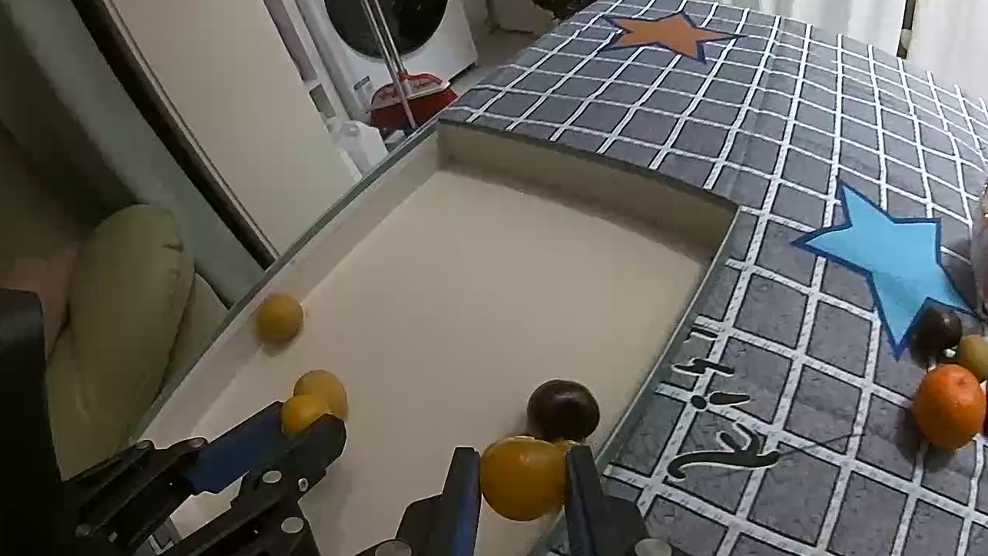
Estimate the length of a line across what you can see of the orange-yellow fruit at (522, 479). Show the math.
Physical size ≈ 2.1 cm
Edge pixels: (522, 436), (522, 520)
Size in the image = 520 − 436 = 84 px
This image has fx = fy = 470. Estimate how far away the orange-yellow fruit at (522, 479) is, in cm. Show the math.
Depth = focal length × physical size ÷ size in the image = 470 × 2.1 ÷ 84 = 11.8 cm
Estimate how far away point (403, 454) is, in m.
0.204
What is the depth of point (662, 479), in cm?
17.8
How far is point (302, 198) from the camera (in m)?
0.929
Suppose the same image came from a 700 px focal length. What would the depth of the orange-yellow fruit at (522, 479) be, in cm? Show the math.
Depth = focal length × physical size ÷ size in the image = 700 × 2.1 ÷ 84 = 17.5 cm
